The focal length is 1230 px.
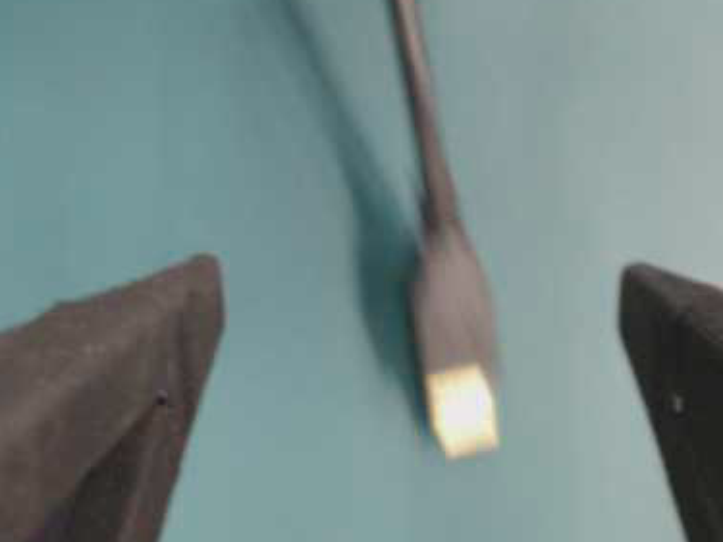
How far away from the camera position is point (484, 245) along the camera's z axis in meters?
0.256

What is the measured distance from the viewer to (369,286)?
9.90 inches

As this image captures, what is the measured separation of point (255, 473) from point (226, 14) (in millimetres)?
92

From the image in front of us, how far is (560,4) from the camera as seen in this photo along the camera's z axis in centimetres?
25.5

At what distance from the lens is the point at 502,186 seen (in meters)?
0.256

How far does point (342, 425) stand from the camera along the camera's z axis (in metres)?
0.252

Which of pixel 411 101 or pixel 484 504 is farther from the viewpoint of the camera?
pixel 484 504

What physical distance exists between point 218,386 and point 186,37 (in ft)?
0.229

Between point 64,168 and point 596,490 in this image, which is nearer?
point 64,168

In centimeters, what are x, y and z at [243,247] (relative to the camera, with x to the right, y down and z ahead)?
(-2.4, -0.5, 24.7)

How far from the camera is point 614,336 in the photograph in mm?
262

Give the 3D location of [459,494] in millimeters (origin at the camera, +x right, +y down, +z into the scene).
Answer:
(20, 47, 256)

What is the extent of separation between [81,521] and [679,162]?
0.568 ft

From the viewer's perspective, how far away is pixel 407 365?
0.831 feet

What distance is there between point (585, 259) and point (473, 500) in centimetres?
5.6

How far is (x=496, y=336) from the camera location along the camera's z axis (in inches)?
10.10

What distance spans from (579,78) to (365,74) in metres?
0.046

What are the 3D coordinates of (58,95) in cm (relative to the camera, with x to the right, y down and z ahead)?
(-5.9, -3.4, 23.9)

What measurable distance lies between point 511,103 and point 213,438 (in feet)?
0.302

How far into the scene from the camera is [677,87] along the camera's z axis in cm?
26.1
